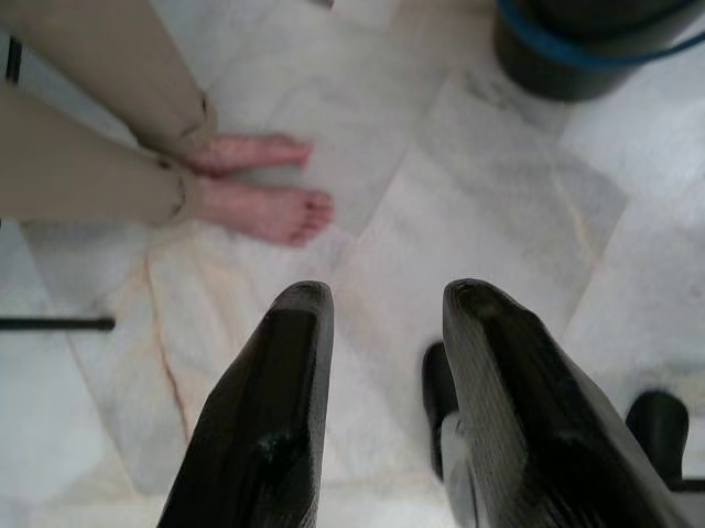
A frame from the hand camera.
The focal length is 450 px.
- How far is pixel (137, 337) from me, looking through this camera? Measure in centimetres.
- 73.5 centimetres from the camera.
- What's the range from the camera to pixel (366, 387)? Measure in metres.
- It's about 0.664 metres away.
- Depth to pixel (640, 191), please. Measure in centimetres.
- It's 64.8 centimetres away.
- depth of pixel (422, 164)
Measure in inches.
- Its depth is about 27.6 inches.
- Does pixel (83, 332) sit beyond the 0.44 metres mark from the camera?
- Yes
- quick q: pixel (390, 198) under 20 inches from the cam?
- No
